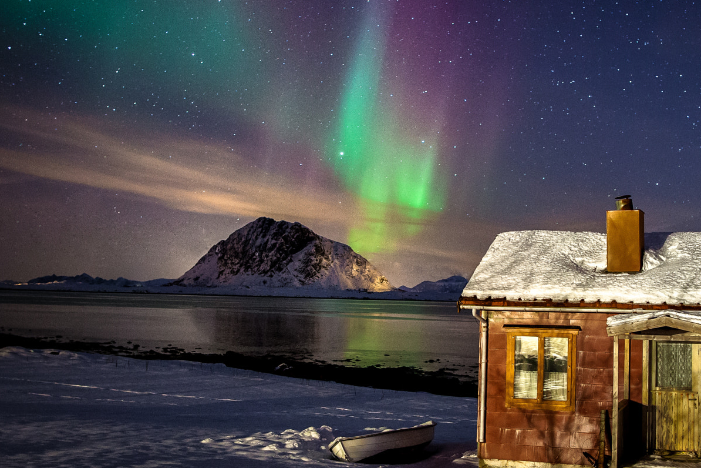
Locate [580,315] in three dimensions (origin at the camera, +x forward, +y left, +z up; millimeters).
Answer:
(12646, -4644, -1664)

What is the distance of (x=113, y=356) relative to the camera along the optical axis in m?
36.2

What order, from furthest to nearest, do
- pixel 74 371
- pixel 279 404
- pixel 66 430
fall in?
pixel 74 371
pixel 279 404
pixel 66 430

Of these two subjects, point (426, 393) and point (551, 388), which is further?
point (426, 393)

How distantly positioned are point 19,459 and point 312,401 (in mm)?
12314

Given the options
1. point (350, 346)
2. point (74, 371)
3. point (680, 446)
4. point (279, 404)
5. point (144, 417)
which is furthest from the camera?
point (350, 346)

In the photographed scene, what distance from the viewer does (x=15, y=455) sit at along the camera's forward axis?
13609mm

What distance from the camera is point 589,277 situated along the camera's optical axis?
1328 centimetres

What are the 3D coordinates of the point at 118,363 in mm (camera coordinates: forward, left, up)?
(32525, 10578, -6014)

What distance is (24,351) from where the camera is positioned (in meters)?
34.8

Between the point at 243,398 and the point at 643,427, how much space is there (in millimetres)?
15825

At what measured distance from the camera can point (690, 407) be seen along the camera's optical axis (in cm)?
1183

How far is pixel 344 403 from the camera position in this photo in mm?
24542

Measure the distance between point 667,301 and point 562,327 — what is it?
2.10 meters

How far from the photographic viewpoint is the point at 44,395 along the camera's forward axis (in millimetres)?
22721

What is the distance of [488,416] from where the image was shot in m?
13.2

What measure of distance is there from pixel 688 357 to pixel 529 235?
4991mm

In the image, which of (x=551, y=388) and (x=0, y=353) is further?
(x=0, y=353)

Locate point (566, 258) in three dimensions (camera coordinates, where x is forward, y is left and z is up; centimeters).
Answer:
(1448, -500, -60)

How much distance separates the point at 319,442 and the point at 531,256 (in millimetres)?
6931

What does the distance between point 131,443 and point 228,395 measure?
9816mm

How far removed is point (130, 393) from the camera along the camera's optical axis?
24.5 m

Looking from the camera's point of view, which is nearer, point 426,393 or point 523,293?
point 523,293
